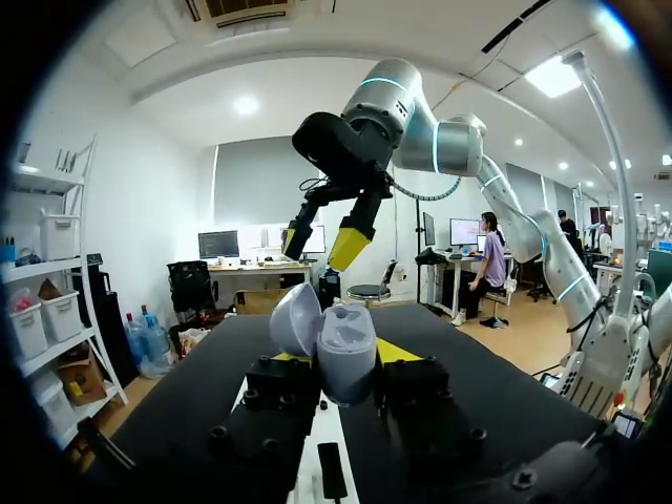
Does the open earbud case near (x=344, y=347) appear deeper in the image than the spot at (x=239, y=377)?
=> No
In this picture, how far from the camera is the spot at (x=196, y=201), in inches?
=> Estimated at 103.2 in.
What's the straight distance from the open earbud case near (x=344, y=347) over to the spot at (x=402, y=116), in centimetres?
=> 28.6 cm or so.
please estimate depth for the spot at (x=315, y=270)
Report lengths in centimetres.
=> Approximately 282.5 cm.
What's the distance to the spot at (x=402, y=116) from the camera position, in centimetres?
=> Somewhere near 24.5 cm.
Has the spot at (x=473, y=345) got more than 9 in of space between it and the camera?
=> Yes
